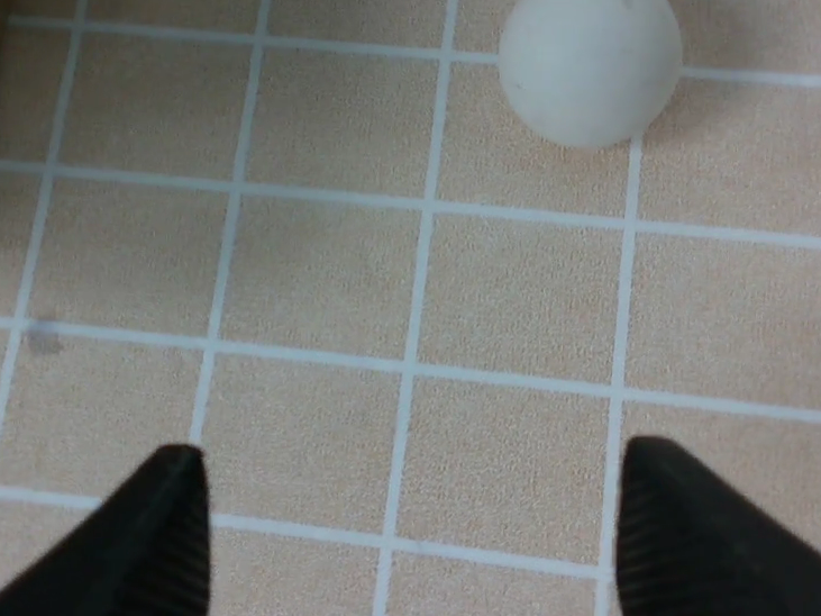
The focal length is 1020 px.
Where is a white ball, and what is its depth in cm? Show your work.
Position in the image: (591, 45)
Opposite edges: (499, 56), (681, 56)
Size in the image = 681 − 499 = 182 px
True size ≈ 3.9 cm
Distance = focal length × true size / size in the image = 1020 × 3.9 / 182 = 21.9 cm
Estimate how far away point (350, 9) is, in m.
0.261
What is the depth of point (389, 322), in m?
0.242
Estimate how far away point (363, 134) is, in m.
0.253
